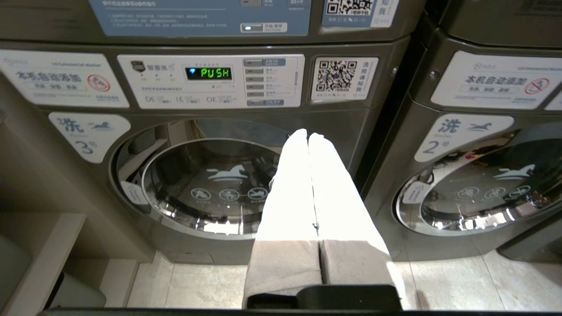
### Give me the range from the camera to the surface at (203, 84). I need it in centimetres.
46.2

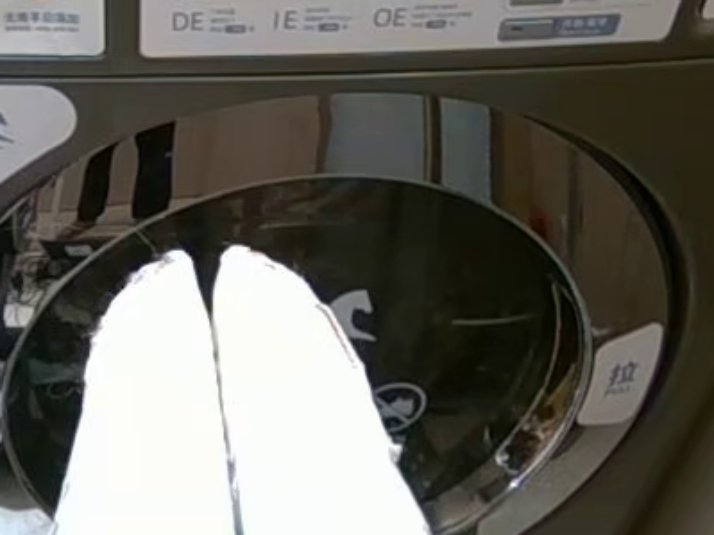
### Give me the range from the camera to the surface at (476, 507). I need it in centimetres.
95.5

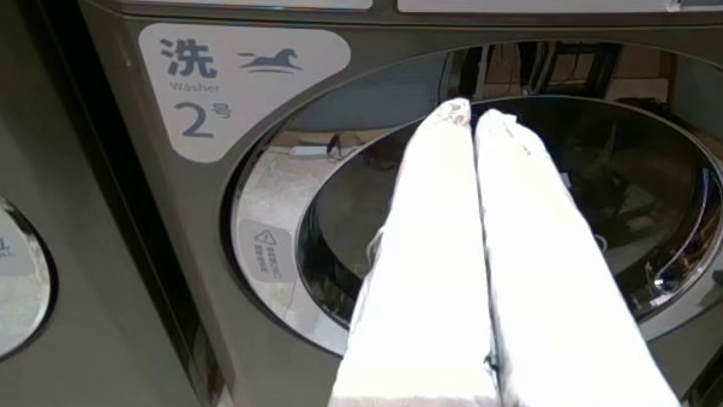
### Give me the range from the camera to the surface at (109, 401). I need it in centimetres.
108.1

